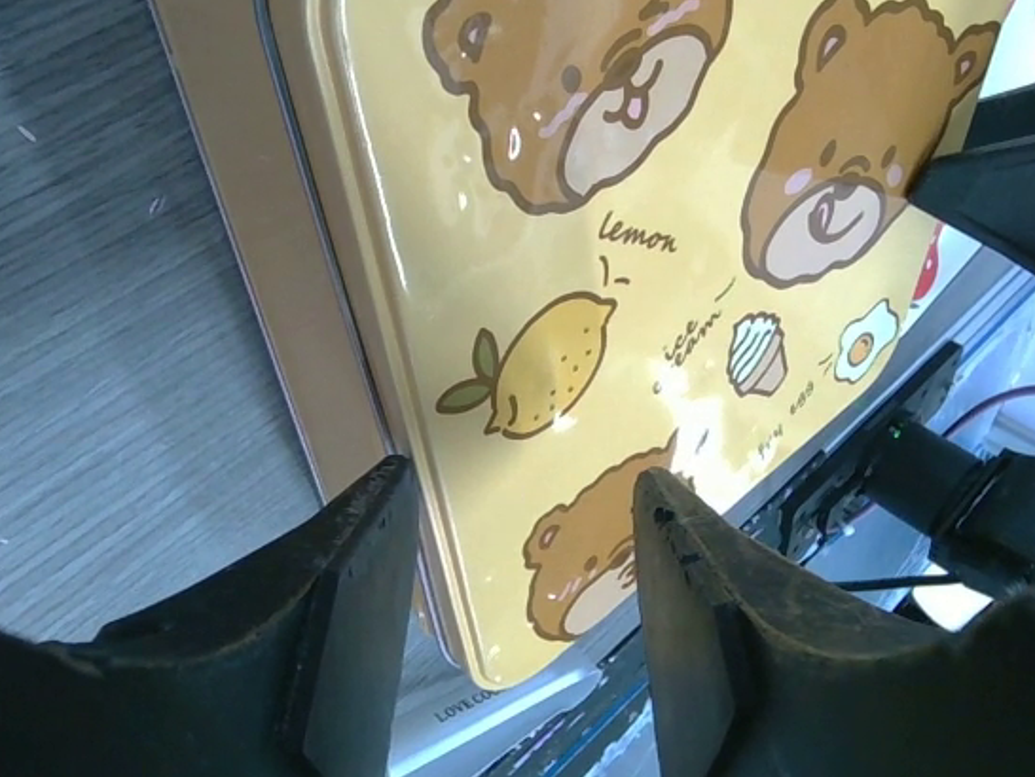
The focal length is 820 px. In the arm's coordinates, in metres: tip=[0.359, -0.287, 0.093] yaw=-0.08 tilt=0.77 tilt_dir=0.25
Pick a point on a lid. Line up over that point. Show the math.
Lid: at (628, 103)
Where the gripper would land: (486, 443)
Error right in the image ≈ 0.030 m
Error up in the image ≈ 0.059 m
Image right, in the arm's axes = (cos(yaw), sin(yaw)) = (cos(-0.08), sin(-0.08)) = (0.997, -0.080)
Image up, in the arm's axes = (-sin(yaw), cos(yaw)) = (0.080, 0.997)
Move = error right × image right + error up × image up = 0.030 × (0.997, -0.080) + 0.059 × (0.080, 0.997) = (0.035, 0.056) m
New position = tip + move = (0.359, -0.287) + (0.035, 0.056) = (0.394, -0.231) m
Distance to move = √(0.035² + 0.056²) = 0.066 m
Lined up before moving (within 0.02 m)? 0.066 ≥ 0.02, so no
